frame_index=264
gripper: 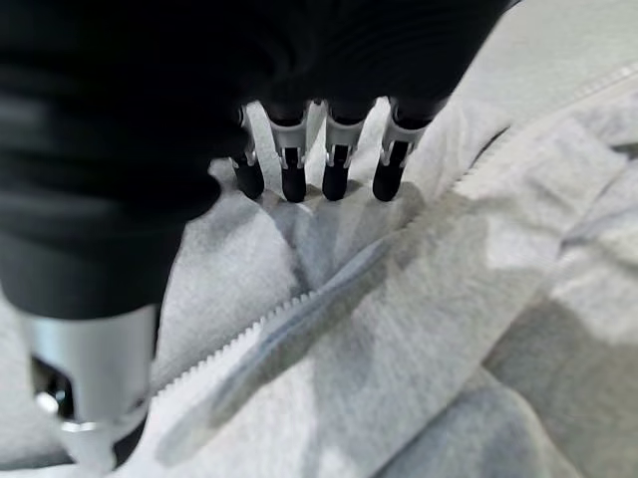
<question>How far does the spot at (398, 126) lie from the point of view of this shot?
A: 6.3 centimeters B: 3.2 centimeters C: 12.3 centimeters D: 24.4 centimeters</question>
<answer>C: 12.3 centimeters</answer>
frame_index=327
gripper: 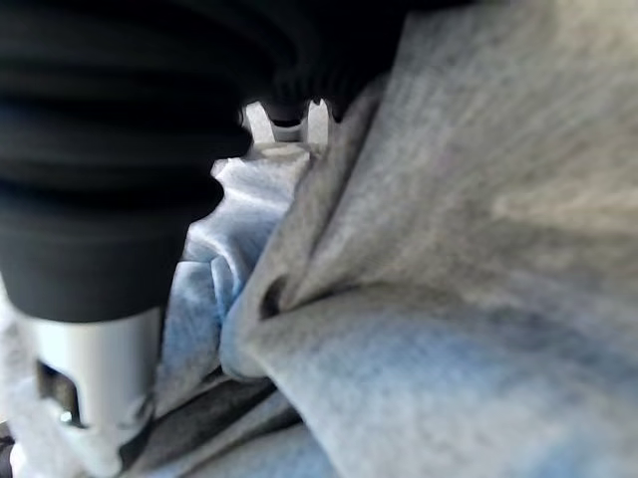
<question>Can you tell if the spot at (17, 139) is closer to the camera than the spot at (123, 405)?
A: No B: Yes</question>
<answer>B: Yes</answer>
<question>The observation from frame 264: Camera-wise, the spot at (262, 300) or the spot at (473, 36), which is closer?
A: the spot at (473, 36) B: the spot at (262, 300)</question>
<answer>A: the spot at (473, 36)</answer>
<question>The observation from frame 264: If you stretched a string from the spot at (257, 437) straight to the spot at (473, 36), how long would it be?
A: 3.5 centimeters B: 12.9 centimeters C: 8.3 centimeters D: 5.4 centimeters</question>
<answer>B: 12.9 centimeters</answer>
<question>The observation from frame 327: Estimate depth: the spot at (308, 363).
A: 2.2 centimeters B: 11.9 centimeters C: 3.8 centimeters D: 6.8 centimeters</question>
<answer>D: 6.8 centimeters</answer>
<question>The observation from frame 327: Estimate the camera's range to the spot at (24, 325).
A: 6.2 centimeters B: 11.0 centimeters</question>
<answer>A: 6.2 centimeters</answer>
